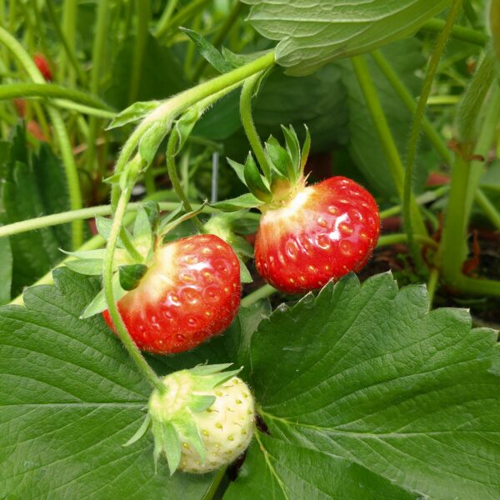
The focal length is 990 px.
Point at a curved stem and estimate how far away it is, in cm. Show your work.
Pixel: (112, 297)
Endpoints: (122, 192), (153, 387)
Apparent span = sqrt((153 - 122)^2 + (387 - 192)^2) = 197 px
Actual span ≈ 3.9 cm
Depth = focal length * actual span / apparent span = 990 * 3.9 / 197 = 19.6 cm
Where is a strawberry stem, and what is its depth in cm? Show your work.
Pixel: (250, 122)
Endpoints: (246, 79), (269, 182)
Apparent span = sqrt((269 - 246)^2 + (182 - 79)^2) = 106 px
Actual span ≈ 2.4 cm
Depth = focal length * actual span / apparent span = 990 * 2.4 / 106 = 22.4 cm
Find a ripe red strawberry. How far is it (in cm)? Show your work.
Pixel: (182, 296)
Endpoints: (134, 341), (232, 251)
Apparent span = sqrt((232 - 134)^2 + (341 - 251)^2) = 133 px
Actual span ≈ 2.9 cm
Depth = focal length * actual span / apparent span = 990 * 2.9 / 133 = 21.6 cm
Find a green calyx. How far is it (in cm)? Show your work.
Pixel: (181, 411)
Endpoints: (155, 465), (208, 365)
Apparent span = sqrt((208 - 155)^2 + (465 - 365)^2) = 113 px
Actual span ≈ 2.3 cm
Depth = focal length * actual span / apparent span = 990 * 2.3 / 113 = 20.2 cm
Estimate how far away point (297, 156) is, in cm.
23.2
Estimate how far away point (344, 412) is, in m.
0.227
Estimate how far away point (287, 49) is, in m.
0.219
